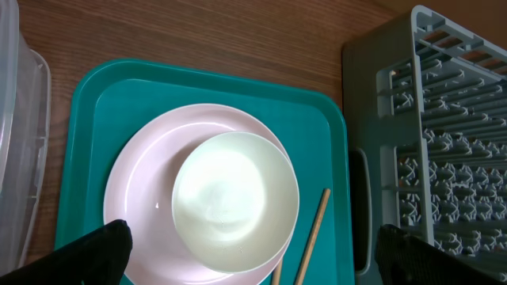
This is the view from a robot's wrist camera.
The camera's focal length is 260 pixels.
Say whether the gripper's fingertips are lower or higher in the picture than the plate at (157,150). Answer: lower
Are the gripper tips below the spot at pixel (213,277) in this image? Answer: no
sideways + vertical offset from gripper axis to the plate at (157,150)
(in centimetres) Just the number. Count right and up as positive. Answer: -8.9, -3.9
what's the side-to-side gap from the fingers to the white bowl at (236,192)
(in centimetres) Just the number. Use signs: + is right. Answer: -1.8
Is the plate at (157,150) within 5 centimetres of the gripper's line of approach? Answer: no
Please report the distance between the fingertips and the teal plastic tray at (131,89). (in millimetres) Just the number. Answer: 207
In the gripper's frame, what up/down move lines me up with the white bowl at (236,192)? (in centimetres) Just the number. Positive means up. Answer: -9.4
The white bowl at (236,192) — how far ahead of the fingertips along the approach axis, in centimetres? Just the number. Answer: 14.9
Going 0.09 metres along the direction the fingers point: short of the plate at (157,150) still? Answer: yes
